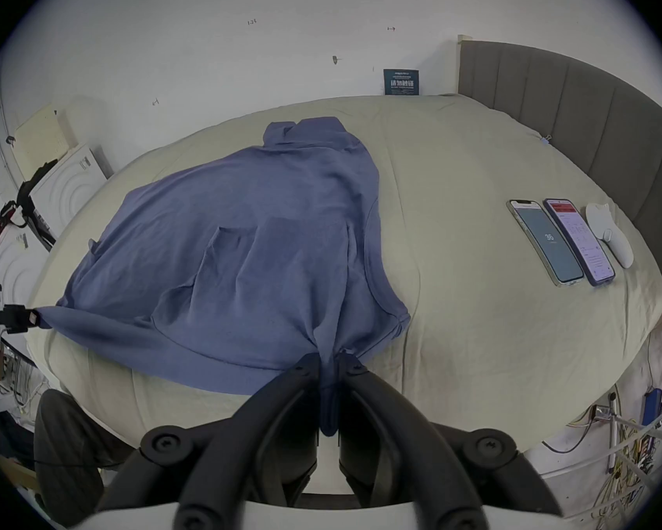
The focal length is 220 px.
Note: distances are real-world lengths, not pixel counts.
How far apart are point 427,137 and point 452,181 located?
17.2 centimetres

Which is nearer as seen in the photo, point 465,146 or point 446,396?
point 446,396

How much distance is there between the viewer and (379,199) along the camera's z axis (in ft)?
0.90

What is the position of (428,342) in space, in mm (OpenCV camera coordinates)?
(78, 63, 160)

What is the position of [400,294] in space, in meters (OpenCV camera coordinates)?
(0.062, 0.026, 0.190)

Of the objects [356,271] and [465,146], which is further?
[465,146]

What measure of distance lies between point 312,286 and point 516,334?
193 mm

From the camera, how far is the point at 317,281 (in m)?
0.19

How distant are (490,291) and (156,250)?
1.336ft

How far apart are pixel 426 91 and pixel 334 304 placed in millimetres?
1187

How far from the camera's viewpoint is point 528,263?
18.6 centimetres

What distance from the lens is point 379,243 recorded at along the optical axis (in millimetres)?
218

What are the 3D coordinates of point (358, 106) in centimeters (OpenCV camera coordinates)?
(8.8, -50.3, 58.7)

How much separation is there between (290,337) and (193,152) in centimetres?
69.9

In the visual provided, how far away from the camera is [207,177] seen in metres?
0.33

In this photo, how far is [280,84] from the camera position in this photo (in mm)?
793

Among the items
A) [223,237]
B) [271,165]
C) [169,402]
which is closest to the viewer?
[169,402]

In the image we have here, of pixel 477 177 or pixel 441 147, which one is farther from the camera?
pixel 441 147

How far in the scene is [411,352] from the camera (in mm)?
158

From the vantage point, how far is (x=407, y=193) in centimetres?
27.6

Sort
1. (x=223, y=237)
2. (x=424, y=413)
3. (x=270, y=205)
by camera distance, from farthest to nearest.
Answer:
(x=270, y=205)
(x=223, y=237)
(x=424, y=413)

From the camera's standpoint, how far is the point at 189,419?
139mm

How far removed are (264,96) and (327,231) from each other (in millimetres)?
1023
